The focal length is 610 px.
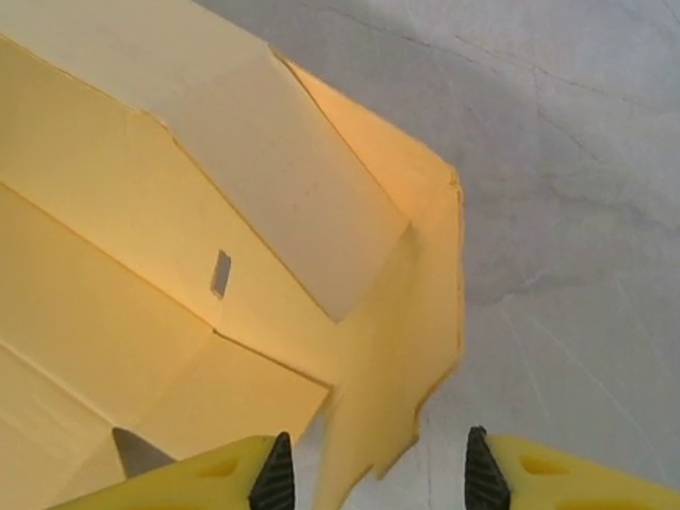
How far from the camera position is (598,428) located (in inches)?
7.15

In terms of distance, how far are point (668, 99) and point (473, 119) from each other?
0.068 metres

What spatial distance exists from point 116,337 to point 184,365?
2.2 centimetres

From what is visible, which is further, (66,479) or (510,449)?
(66,479)

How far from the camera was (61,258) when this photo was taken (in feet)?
0.630

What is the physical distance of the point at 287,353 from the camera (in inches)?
7.18

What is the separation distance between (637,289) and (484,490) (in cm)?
13.4

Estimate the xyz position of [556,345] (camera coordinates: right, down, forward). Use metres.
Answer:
(0.067, 0.028, 0.187)

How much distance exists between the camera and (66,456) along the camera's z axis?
0.172 metres

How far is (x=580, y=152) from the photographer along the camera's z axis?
7.88 inches

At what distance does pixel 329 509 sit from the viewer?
0.563 feet

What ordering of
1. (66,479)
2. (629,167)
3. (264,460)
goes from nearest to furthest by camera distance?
(264,460), (66,479), (629,167)

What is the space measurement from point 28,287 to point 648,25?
0.223 m

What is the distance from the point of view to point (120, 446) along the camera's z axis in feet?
0.571

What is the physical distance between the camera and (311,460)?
0.602 feet

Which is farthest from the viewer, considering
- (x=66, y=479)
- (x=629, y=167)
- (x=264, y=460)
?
(x=629, y=167)

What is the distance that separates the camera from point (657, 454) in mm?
179

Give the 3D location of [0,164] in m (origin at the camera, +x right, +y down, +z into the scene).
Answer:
(-0.106, -0.028, 0.195)

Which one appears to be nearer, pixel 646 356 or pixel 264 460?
pixel 264 460

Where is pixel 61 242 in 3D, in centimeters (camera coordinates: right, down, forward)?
(-8.6, -0.4, 19.4)

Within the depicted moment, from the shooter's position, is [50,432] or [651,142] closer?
[50,432]

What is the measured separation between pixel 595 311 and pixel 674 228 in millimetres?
39

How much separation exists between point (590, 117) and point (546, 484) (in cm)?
16.2
